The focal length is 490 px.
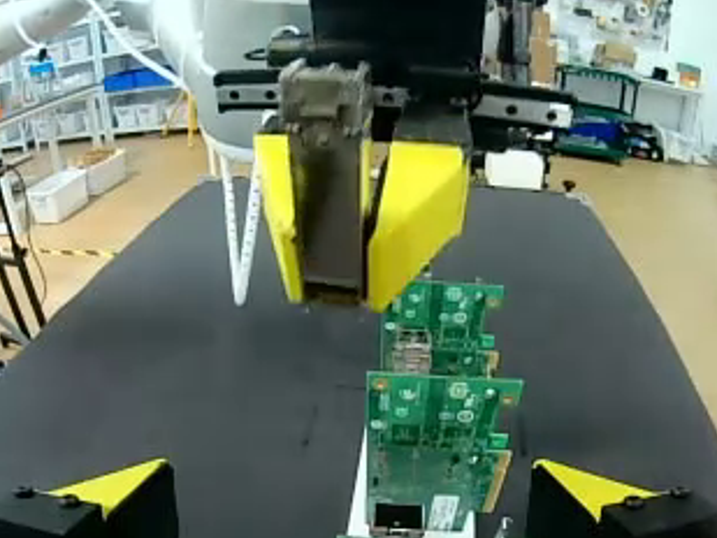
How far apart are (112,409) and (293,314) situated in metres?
0.203

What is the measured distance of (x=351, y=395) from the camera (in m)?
0.390

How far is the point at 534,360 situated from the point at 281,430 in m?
0.233

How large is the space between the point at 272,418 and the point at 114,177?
11.564 feet

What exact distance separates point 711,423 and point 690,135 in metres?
4.858

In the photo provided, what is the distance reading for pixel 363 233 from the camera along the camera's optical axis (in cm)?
9.5

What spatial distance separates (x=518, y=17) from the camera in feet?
7.049

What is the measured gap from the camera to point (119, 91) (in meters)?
4.307

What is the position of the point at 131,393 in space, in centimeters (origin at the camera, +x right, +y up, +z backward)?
(-20.0, -10.6, -38.7)

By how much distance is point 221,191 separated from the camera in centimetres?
80.0

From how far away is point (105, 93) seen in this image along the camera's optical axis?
440.4cm

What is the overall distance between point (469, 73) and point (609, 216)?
2833 millimetres

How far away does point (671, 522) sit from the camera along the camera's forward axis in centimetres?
5.7

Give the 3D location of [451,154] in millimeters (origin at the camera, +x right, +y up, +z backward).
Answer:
(22, 28, -115)

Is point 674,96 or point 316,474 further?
point 674,96

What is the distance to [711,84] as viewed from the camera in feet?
12.003

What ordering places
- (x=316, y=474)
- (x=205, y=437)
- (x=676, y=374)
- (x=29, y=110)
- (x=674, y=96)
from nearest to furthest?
(x=316, y=474) → (x=205, y=437) → (x=676, y=374) → (x=29, y=110) → (x=674, y=96)

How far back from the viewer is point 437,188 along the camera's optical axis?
10.8cm

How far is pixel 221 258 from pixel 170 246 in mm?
92

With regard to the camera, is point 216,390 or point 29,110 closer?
point 216,390

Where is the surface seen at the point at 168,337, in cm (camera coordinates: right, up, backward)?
(-18.9, -6.6, -45.9)

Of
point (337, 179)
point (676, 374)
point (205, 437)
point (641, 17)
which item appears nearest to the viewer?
point (337, 179)

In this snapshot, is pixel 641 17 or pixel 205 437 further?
pixel 641 17
